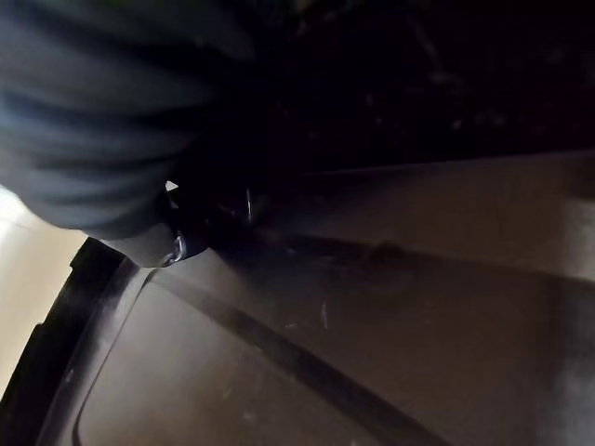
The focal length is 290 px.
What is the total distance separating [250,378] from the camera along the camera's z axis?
0.094 meters

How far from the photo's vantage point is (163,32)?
0.175 ft

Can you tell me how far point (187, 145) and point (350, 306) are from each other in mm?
63

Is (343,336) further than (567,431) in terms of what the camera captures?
Yes

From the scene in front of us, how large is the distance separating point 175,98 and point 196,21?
0.66 inches

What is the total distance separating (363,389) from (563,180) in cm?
6.5

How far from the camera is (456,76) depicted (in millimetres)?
64

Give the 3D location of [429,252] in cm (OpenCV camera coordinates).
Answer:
(3.8, 0.4, 7.5)

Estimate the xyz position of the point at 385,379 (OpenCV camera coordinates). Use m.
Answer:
(0.025, 0.035, 0.071)

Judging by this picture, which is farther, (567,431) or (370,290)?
(370,290)

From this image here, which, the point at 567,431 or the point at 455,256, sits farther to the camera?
the point at 455,256

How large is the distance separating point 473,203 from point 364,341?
4.4 centimetres

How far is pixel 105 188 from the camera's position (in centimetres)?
7.8

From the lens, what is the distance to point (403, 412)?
6.6cm

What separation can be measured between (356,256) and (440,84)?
0.157ft

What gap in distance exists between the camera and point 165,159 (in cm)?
7.9

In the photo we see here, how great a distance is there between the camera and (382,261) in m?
0.083

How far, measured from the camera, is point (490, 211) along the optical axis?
7.0 centimetres

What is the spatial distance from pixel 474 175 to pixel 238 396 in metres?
0.095

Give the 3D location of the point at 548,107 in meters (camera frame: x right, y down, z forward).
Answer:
(0.056, -0.027, 0.062)

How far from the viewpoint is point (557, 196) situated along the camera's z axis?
0.062 m
